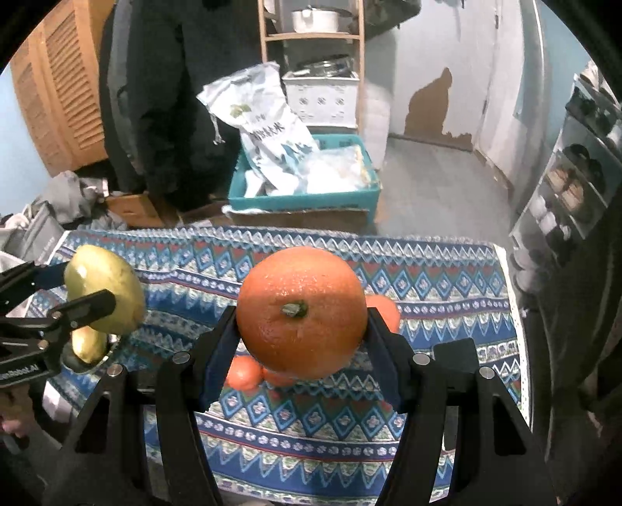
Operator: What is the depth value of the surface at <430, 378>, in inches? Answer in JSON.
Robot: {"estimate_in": 2.4}
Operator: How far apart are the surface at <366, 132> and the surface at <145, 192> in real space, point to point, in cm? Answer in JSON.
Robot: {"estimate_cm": 100.5}
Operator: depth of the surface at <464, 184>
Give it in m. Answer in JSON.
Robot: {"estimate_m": 1.097}
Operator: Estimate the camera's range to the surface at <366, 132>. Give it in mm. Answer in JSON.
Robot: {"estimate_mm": 994}
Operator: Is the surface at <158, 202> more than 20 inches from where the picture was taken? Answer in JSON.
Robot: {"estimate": true}
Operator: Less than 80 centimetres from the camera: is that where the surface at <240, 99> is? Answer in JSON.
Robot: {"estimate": true}
